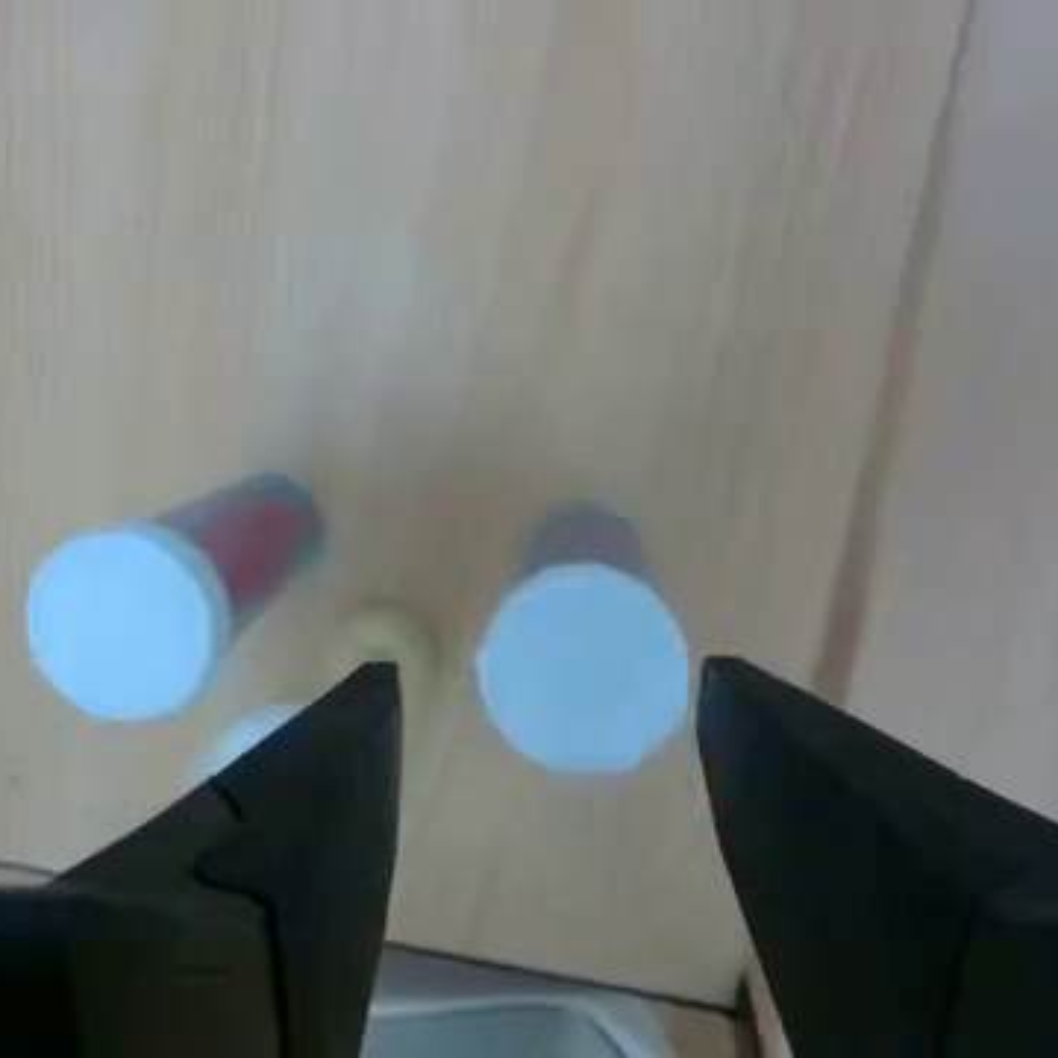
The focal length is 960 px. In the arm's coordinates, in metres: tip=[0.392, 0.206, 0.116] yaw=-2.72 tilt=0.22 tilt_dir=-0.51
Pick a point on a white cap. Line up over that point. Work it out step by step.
White cap: pixel (586, 677)
Spot straight below the gripper: (554, 675)
Gap right in the picture: about 0.003 m
Gap up in the picture: about 0.000 m
Picture right, in the arm's axes = (cos(yaw), sin(yaw)) = (cos(-2.72), sin(-2.72)) = (-0.912, -0.409)
Picture up, in the arm's axes = (-sin(yaw), cos(yaw)) = (0.409, -0.912)
Move = gap right * picture right + gap up * picture up = 0.003 * (-0.912, -0.409) + 0.000 * (0.409, -0.912) = (-0.003, -0.001) m
New position = tip + move = (0.392, 0.206) + (-0.003, -0.001) = (0.389, 0.205) m
Length of the move = sqrt((-0.003)^2 + (-0.001)^2) = 0.003 m
Lined up to begin with (within 0.02 m)? 0.003 < 0.02, so yes
